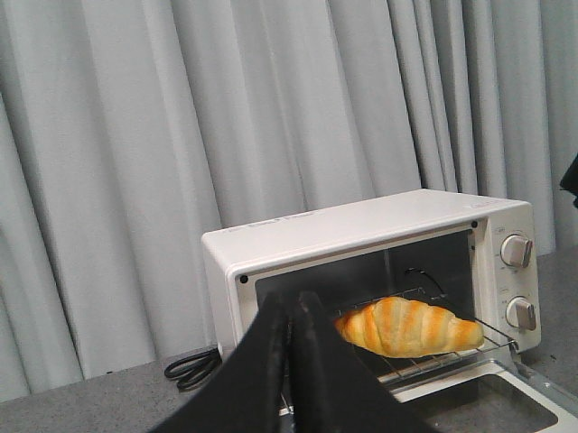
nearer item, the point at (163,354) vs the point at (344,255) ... point at (344,255)
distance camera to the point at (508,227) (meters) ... 0.50
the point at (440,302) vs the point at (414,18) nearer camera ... point at (440,302)
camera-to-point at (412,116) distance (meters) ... 0.83
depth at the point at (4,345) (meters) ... 0.64
